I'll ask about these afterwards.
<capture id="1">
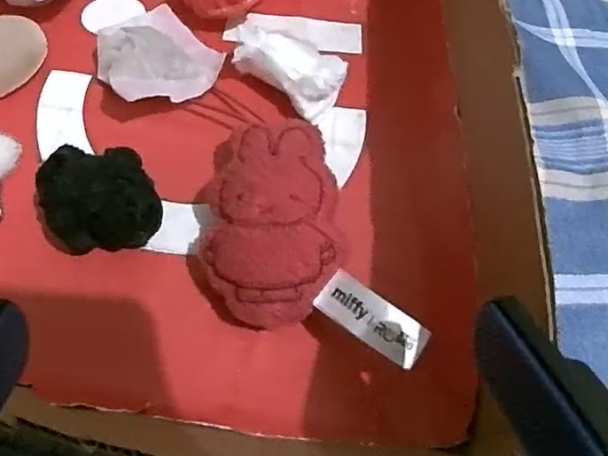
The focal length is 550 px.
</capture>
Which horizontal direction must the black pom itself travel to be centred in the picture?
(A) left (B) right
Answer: (B)
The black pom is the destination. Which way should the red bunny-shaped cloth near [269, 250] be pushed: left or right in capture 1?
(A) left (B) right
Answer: (A)
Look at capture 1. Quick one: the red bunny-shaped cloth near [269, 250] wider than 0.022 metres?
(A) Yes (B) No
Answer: (A)
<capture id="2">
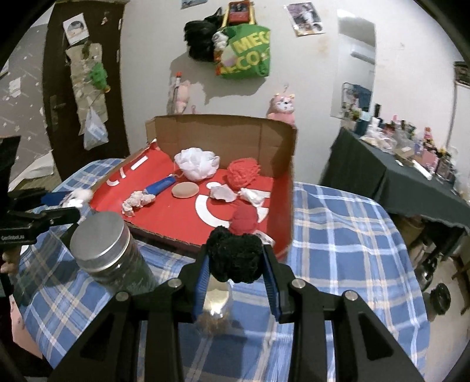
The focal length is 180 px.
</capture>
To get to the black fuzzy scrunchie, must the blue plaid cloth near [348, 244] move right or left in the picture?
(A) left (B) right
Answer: (A)
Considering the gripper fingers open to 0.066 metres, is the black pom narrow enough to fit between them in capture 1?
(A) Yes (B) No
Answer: (A)
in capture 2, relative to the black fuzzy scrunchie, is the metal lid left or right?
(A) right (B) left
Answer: (B)
